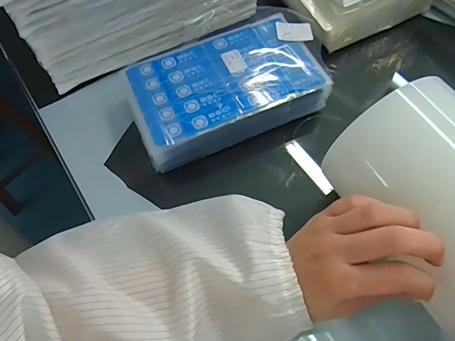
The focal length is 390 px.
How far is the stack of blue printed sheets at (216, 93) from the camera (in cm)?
43.4
